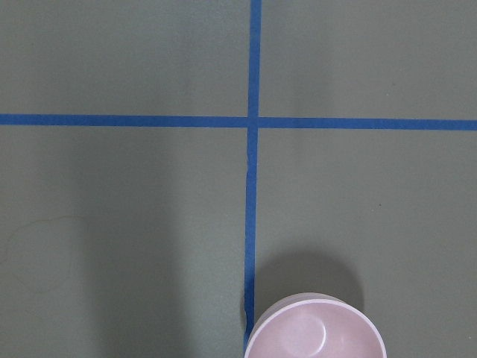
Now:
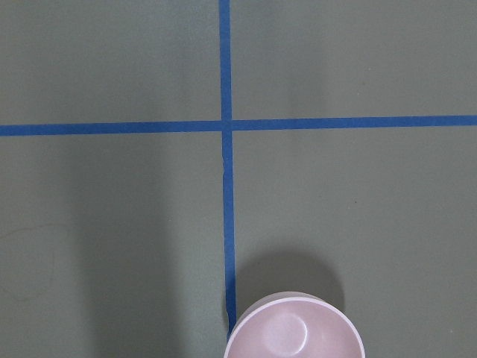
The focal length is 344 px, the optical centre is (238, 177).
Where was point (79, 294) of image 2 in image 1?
[96, 289]
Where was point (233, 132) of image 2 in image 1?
[259, 129]
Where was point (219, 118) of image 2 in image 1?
[245, 115]
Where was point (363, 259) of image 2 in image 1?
[384, 263]
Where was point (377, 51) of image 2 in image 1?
[407, 52]
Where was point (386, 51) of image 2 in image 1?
[416, 51]
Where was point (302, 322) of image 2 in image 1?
[322, 324]
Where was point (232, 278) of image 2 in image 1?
[251, 277]
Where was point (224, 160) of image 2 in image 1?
[248, 158]
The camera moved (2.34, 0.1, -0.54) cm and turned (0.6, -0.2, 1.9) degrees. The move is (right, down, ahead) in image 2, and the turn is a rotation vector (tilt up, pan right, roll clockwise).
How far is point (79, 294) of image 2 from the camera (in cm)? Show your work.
Match in image 1: (96, 289)
Lens distortion: small
Corrected for the turn = (96, 289) rotated by (-0.6, 0.2, -1.9) degrees = (101, 297)
Parallax in x = 101 - 79 = 22 px
Pixels from centre = 101 - 238 = -137 px
Depth = (focal length * move right - pixels from centre * move ahead) / parallax = (344 * 2.34 - (-137) * (-0.54)) / 22 = (804.96 - 73.98) / 22 = 730.98 / 22 = 33.2 cm
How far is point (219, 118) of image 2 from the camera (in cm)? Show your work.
Match in image 1: (245, 115)
Lens distortion: small
Corrected for the turn = (245, 115) rotated by (-0.6, 0.2, -1.9) degrees = (244, 118)
Parallax in x = 244 - 219 = 25 px
Pixels from centre = 244 - 238 = 6 px
Depth = (focal length * move right - pixels from centre * move ahead) / parallax = (344 * 2.34 - 6 * (-0.54)) / 25 = (804.96 - (-3.24)) / 25 = 808.2 / 25 = 32.3 cm
